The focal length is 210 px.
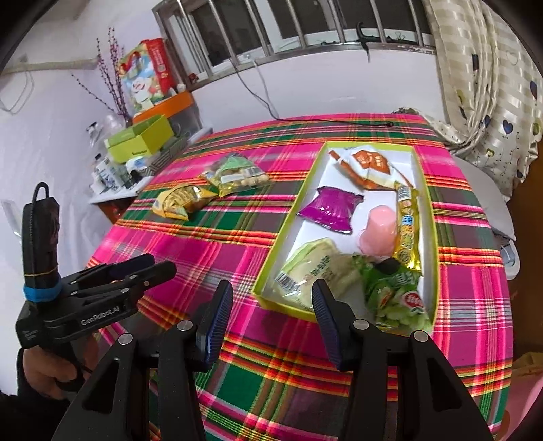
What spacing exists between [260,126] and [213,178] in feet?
1.053

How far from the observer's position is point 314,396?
0.405 feet

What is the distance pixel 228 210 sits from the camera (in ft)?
1.054

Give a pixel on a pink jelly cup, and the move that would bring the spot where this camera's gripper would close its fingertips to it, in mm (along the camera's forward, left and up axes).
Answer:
(378, 231), offset (40, -96, 36)

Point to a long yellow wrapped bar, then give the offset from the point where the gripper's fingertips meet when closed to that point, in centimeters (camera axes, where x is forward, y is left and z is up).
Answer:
(406,231), offset (4.3, -13.0, 3.6)

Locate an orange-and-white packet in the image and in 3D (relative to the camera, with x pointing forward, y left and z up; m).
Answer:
[368,165], at (0.225, -0.119, 0.080)

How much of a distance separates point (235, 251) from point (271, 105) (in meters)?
0.696

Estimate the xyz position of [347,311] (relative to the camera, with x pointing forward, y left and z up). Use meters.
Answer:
(0.086, -0.035, -0.037)

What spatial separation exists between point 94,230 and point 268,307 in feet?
4.359

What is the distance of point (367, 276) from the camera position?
0.483ft

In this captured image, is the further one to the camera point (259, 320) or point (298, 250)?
point (298, 250)

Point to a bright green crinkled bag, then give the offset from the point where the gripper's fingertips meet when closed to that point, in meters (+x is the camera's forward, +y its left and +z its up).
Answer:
(395, 295), offset (-0.007, -0.086, -0.009)

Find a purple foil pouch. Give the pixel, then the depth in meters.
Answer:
[331,209], 0.214 meters

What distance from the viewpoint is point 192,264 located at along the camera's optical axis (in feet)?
0.864

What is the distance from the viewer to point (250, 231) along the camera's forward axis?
273 mm

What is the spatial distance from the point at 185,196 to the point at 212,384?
26.9 cm

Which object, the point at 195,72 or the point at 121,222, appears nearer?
the point at 121,222

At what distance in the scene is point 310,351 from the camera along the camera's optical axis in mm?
153

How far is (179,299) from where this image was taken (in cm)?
22.9

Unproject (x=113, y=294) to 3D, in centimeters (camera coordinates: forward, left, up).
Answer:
(11.2, 11.2, -4.5)

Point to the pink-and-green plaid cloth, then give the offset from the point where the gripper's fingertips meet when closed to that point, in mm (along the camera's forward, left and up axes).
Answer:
[210,251], offset (140, 81, 9)

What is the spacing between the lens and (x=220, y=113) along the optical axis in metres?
0.810

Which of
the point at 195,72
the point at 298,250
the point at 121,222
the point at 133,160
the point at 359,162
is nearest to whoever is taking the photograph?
the point at 298,250
